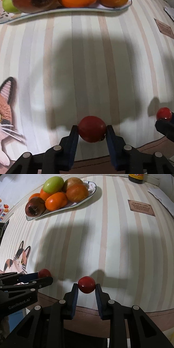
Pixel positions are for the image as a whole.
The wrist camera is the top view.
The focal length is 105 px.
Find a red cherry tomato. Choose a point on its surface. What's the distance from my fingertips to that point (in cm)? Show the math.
Where the fingertips would meet: at (91, 127), depth ≈ 13.1 cm
Red cherry tomato: at (91, 128), depth ≈ 10.9 cm
Ahead = object depth − fingertip depth = 10.9 − 13.1 = -2.2 cm
Right of the fingertips ≈ 0.0 cm
Down from the fingertips ≈ -0.6 cm
Straight-line distance = √(ahead² + right² + down²) = √((-2.2)² + 0.0² + (-0.6)²) = 2.3 cm
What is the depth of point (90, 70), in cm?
13.8
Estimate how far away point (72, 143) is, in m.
0.079
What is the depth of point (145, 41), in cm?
15.7
